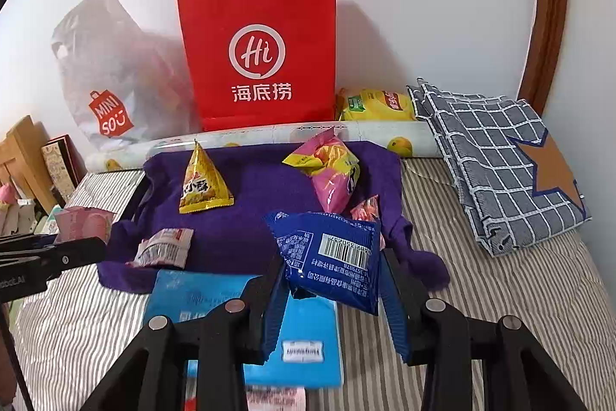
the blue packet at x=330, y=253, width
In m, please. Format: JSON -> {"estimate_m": 0.039}
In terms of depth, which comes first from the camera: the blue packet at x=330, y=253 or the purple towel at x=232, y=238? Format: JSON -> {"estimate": "blue packet"}
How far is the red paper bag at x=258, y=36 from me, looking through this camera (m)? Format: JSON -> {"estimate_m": 0.310}
